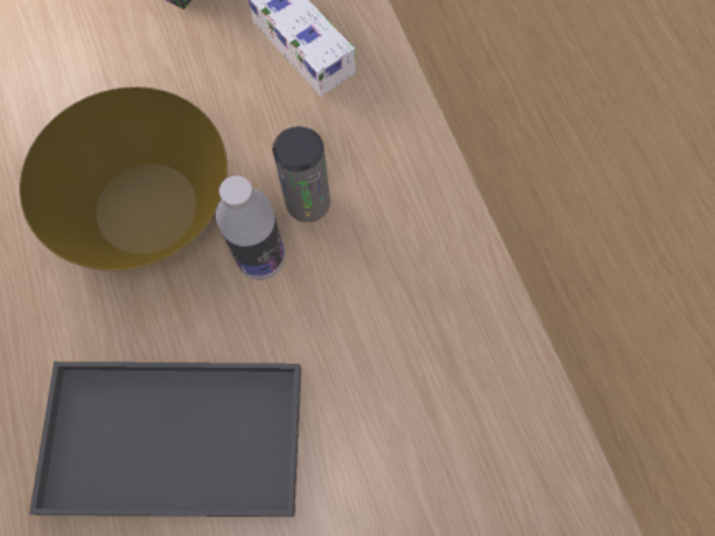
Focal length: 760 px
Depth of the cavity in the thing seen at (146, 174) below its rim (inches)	3.3 in
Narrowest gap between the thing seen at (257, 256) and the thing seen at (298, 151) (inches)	1.2 in
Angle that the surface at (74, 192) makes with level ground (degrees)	53°
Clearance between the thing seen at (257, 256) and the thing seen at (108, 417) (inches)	4.0 in
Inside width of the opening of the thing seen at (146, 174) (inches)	8.5 in
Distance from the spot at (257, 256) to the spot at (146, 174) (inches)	8.2 in
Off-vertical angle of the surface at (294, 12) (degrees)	90°
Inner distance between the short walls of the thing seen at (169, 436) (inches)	9.8 in
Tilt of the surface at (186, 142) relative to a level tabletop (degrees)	55°
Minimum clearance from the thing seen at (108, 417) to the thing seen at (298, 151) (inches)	6.8 in
